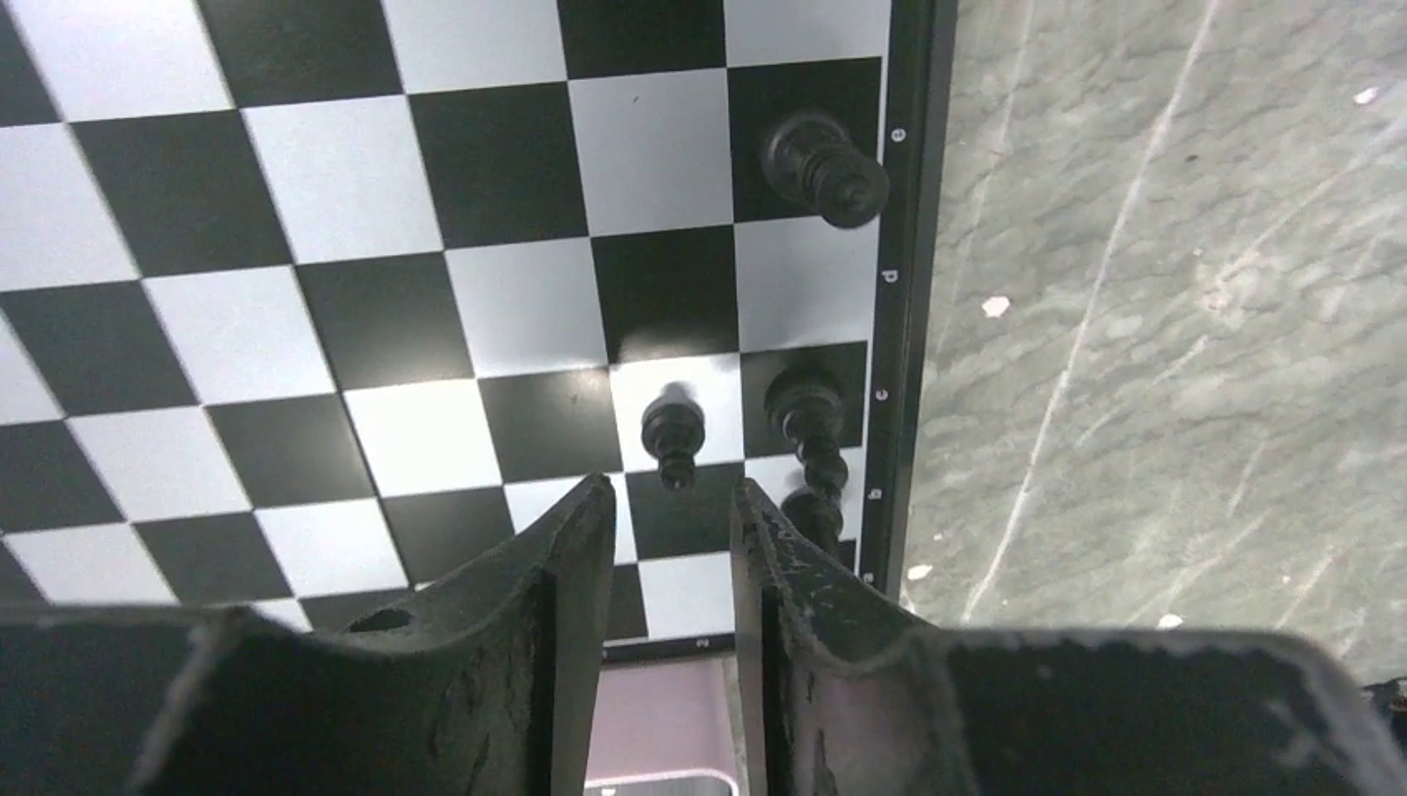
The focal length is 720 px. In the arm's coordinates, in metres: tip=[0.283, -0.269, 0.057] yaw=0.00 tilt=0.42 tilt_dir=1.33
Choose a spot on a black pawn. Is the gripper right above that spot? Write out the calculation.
Black pawn: at (671, 438)
Where the gripper would land: (664, 416)
Gap right in the picture ≈ 0.001 m
Gap up in the picture ≈ -0.005 m
Picture right, in the arm's axes = (cos(yaw), sin(yaw)) = (cos(0.00), sin(0.00)) = (1.000, 0.000)
Picture up, in the arm's axes = (-sin(yaw), cos(yaw)) = (0.000, 1.000)
Move = gap right * picture right + gap up * picture up = 0.001 * (1.000, 0.000) + (-0.005) * (0.000, 1.000) = (0.001, -0.005) m
Goal = tip + move = (0.283, -0.269) + (0.001, -0.005) = (0.284, -0.274) m
Distance to move = sqrt(0.001^2 + (-0.005)^2) = 0.005 m
Lined up (within 0.02 m)? 0.005 < 0.02, so yes
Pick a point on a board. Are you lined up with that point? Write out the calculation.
Board: at (397, 224)
Where the gripper would land: (664, 416)
Gap right in the picture ≈ -0.056 m
Gap up in the picture ≈ 0.048 m
Picture right, in the arm's axes = (cos(yaw), sin(yaw)) = (cos(0.00), sin(0.00)) = (1.000, 0.000)
Picture up, in the arm's axes = (-sin(yaw), cos(yaw)) = (0.000, 1.000)
Move = gap right * picture right + gap up * picture up = -0.056 * (1.000, 0.000) + 0.048 * (0.000, 1.000) = (-0.056, 0.048) m
Goal = tip + move = (0.283, -0.269) + (-0.056, 0.048) = (0.227, -0.221) m
Distance to move = sqrt((-0.056)^2 + 0.048^2) = 0.074 m
Lined up (within 0.02 m)? 0.074 >= 0.02, so no
